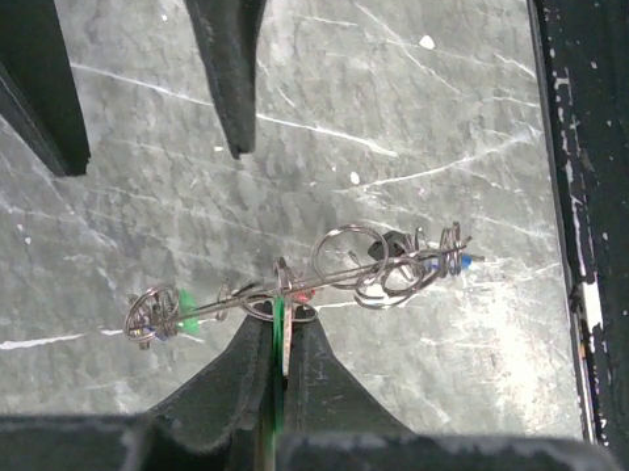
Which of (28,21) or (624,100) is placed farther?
(624,100)

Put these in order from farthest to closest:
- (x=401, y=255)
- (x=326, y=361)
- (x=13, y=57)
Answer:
(x=401, y=255) > (x=13, y=57) > (x=326, y=361)

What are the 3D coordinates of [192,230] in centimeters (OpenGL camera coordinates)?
(-8.3, 0.3, -38.7)

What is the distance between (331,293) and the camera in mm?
386

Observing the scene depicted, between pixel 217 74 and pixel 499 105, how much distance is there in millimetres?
309

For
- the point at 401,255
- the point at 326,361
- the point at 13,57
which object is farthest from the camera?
the point at 401,255

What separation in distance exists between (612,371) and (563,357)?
35 millimetres

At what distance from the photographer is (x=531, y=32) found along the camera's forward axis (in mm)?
396

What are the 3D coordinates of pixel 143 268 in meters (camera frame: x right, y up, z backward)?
(-0.116, -0.023, -0.386)

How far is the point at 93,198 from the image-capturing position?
388 mm

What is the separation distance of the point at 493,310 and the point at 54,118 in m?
0.32

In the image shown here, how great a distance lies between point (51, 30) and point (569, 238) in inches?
13.66

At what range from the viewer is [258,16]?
0.15 m

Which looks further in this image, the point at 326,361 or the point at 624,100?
the point at 624,100

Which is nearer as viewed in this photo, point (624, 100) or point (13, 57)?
point (13, 57)

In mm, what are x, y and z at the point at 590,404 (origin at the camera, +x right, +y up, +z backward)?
(189, -116, -383)

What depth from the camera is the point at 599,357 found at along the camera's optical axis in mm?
385

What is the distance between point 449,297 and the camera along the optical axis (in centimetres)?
38.6

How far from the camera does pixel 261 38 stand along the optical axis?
394 mm

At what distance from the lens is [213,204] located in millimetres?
388

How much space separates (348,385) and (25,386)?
1.194 ft

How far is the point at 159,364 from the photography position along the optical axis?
15.07 inches

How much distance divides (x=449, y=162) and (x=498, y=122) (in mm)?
44
